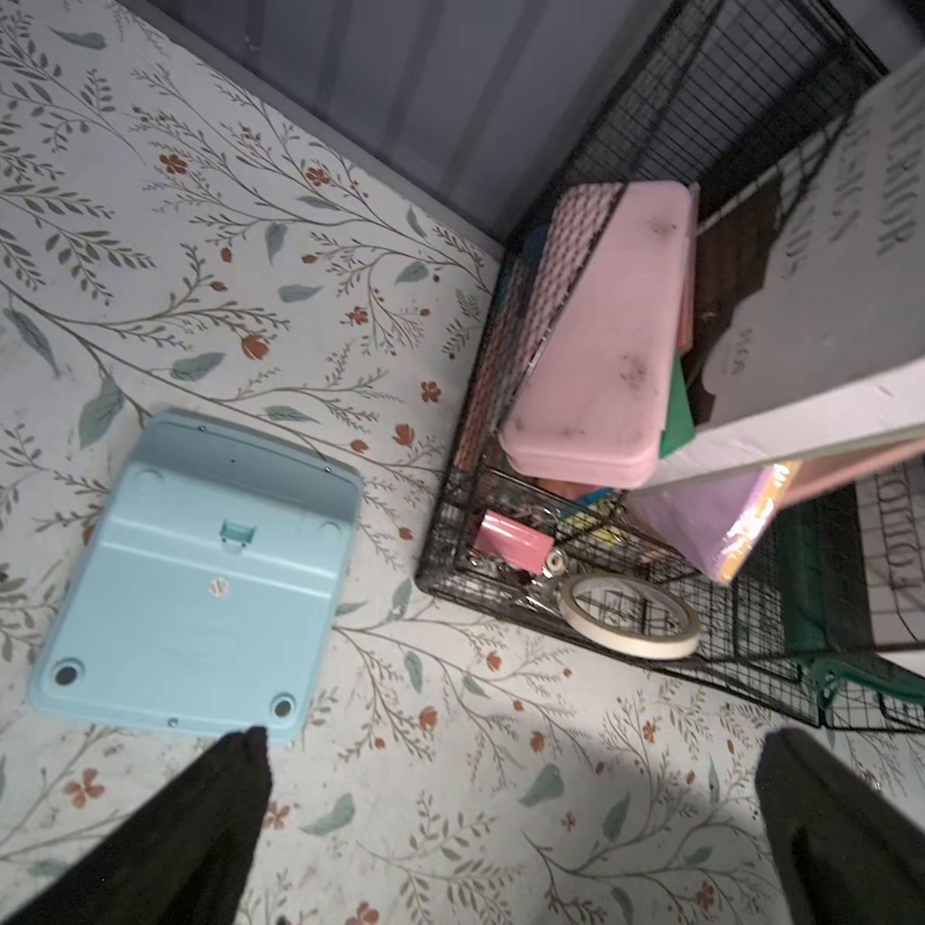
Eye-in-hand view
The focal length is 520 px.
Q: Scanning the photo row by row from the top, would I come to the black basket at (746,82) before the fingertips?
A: Yes.
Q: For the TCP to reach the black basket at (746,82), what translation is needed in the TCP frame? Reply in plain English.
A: 156 mm right, 142 mm up and 341 mm forward to reach the black basket.
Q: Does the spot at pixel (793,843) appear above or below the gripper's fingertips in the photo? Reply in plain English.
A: In the photo, the spot at pixel (793,843) is below the gripper's fingertips.
